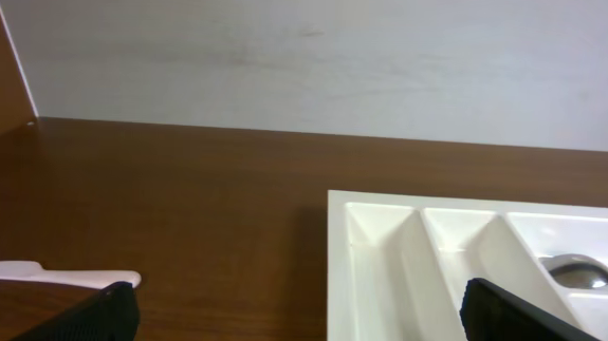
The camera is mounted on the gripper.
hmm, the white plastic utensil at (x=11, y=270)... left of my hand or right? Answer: Left
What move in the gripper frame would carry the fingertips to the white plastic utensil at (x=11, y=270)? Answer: Left 27.3 cm, down 14.6 cm, forward 17.5 cm
